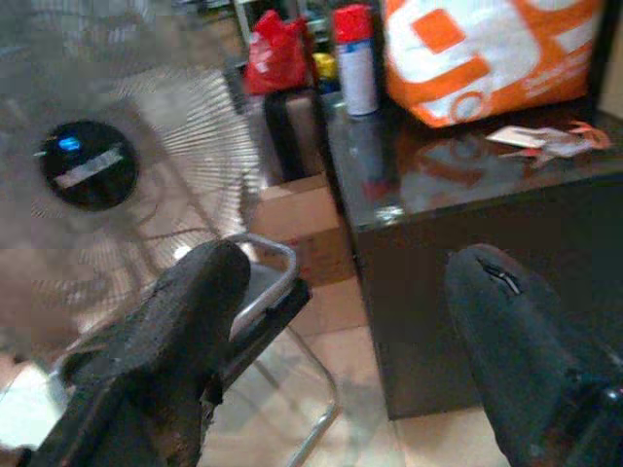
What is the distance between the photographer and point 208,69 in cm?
52.1

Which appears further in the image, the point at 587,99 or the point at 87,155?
the point at 587,99

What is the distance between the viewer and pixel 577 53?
0.60 m

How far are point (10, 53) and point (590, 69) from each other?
2.547 feet

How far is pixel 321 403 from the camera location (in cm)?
89.9

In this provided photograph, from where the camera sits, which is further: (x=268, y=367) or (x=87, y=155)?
(x=268, y=367)

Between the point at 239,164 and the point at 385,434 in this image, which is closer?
the point at 239,164

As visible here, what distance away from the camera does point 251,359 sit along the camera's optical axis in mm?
585

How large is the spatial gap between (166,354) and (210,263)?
2.6 centimetres

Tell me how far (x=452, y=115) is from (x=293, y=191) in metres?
0.71

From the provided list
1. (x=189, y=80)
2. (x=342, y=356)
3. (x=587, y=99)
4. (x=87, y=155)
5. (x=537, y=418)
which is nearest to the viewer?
(x=537, y=418)

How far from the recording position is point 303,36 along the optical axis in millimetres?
1209

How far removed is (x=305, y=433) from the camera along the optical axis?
0.86 m

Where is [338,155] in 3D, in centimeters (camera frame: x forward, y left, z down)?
(73.0, -4.4, -14.5)

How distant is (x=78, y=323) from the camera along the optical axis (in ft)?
1.53

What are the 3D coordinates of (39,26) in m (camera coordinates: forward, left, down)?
(0.376, 0.265, -0.199)

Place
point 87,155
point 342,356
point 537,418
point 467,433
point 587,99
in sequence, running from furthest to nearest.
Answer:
point 342,356, point 467,433, point 587,99, point 87,155, point 537,418

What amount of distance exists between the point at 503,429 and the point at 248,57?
4.367ft

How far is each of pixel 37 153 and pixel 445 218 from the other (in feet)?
1.51

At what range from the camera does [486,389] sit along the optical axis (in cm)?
7.8

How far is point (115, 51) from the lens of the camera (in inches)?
16.70

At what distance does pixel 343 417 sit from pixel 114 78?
2.611 feet

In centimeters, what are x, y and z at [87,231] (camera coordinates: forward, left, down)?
(43.8, 25.5, -0.3)
